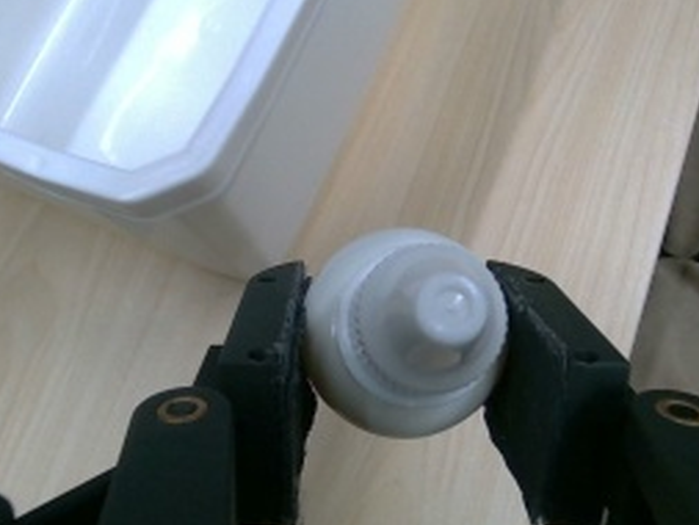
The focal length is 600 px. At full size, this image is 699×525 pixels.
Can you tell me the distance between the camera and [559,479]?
0.249 feet

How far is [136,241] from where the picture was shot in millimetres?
265

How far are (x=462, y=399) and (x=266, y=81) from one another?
0.087 meters

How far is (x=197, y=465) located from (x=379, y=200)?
0.210m

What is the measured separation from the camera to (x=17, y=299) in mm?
261

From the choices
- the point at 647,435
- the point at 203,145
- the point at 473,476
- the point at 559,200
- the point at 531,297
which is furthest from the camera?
the point at 559,200

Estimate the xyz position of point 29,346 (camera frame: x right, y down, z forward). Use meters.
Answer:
(-0.139, 0.037, 0.255)

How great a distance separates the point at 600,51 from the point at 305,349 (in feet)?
0.812

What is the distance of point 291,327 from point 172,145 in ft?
0.694

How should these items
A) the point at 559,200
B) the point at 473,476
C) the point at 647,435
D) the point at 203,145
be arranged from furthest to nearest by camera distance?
the point at 559,200 > the point at 473,476 > the point at 203,145 > the point at 647,435

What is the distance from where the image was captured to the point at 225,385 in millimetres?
75

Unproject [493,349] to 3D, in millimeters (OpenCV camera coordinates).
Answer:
(20, 12, 84)

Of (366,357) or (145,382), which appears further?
(145,382)

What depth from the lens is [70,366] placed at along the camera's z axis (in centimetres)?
25.2

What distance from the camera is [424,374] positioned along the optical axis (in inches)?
3.19

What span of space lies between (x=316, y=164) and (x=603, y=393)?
18.3cm

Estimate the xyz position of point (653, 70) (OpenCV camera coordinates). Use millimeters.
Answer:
(137, -87, 272)

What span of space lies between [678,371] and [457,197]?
0.161m

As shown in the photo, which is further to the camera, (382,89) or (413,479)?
(382,89)

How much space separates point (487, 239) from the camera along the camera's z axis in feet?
0.840

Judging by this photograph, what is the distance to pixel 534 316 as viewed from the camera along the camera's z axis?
85 mm

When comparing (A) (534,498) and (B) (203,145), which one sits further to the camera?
(B) (203,145)

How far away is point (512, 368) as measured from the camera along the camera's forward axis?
90 millimetres
